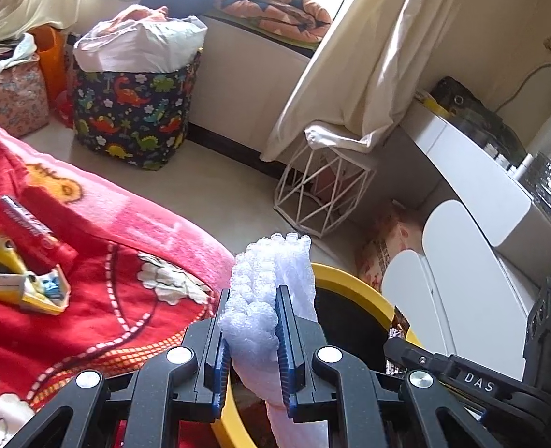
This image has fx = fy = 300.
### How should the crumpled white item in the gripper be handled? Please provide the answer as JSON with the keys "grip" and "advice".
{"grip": "light but secure", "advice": "Keep the item steady, as it appears soft and crumpled, and release it only once it is clear of any edges."}

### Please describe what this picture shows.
The picture shows a robotic gripper in an indoor room, with a patterned red cloth to the left, a bag and a white wire-framed stand in the background, and white furniture to the right.

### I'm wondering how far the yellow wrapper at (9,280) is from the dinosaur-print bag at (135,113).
0.942 m

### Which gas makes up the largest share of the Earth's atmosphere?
Nitrogen

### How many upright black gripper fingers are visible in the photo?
Two fingers

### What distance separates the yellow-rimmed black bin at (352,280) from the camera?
0.353 m

